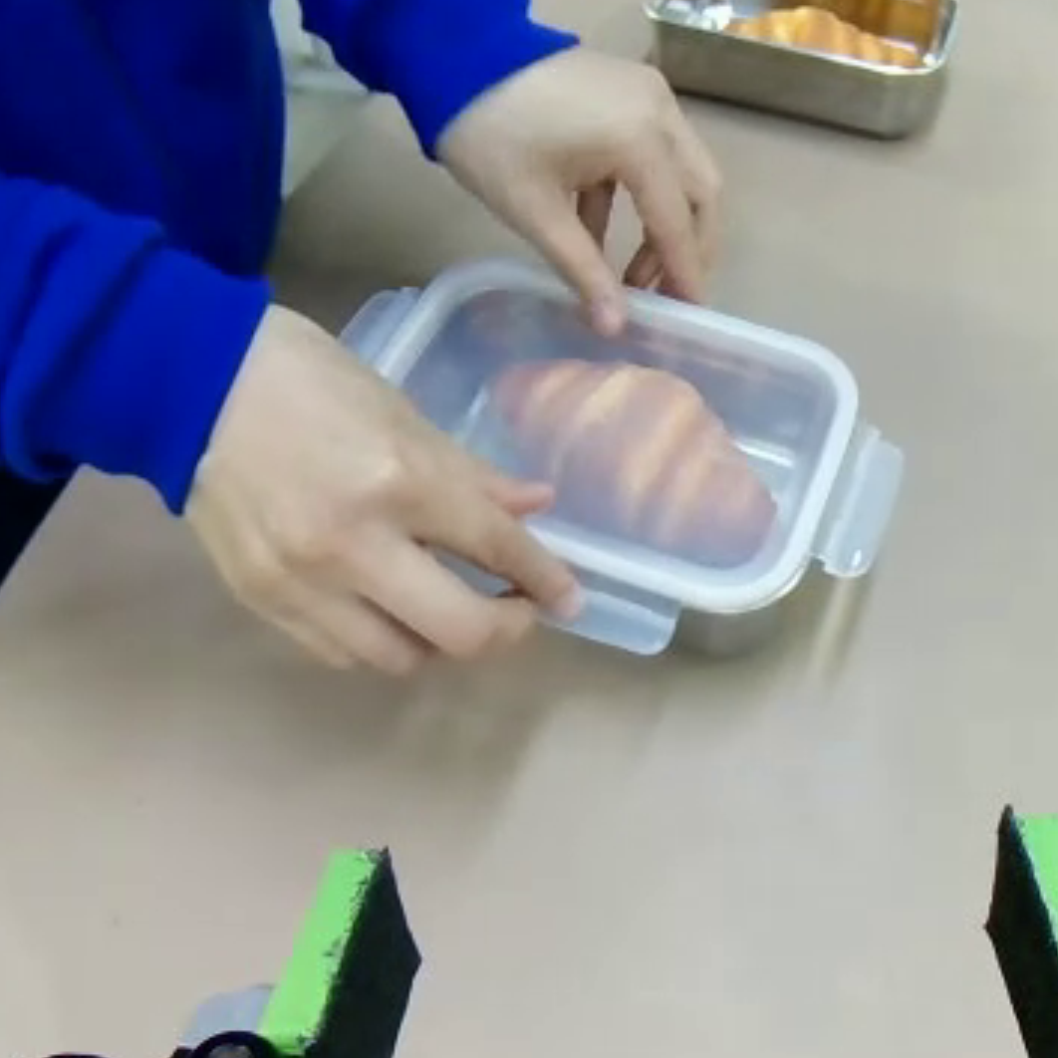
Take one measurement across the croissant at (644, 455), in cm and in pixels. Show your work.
Actual size ~ 13.2 cm
Endpoints: (487, 407), (770, 494)
Size in the image = sqrt((770 - 487)**2 + (494 - 407)**2) = 296 px
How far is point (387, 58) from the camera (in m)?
0.43
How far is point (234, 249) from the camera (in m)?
0.55
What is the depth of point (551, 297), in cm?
47.0
